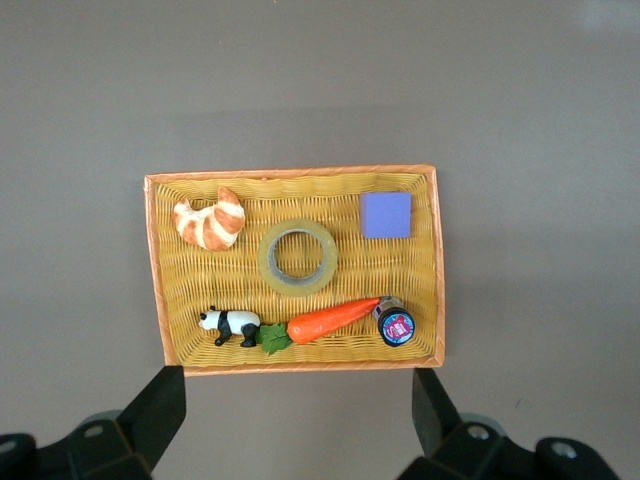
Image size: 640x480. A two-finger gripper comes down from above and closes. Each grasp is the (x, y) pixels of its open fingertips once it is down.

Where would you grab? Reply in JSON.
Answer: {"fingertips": [[313, 261], [339, 272]]}

